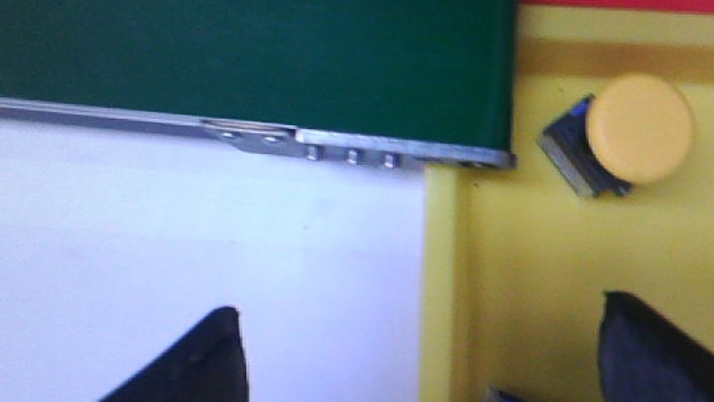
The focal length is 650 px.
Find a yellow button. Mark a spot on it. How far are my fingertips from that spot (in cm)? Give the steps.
Where the fingertips would meet: at (433, 351), depth ≈ 11.7 cm
Yellow button: at (639, 121), depth ≈ 22.7 cm
Ahead = object depth − fingertip depth = 22.7 − 11.7 = 11.0 cm
Right of the fingertips ≈ 7.5 cm
Down from the fingertips ≈ -5.0 cm
Straight-line distance = √(ahead² + right² + down²) = √(11.0² + 7.5² + (-5.0)²) = 14.2 cm
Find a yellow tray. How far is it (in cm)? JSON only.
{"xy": [524, 255], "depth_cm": 29.9}
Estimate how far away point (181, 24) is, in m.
0.229
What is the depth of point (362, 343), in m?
0.295
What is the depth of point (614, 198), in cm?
30.3
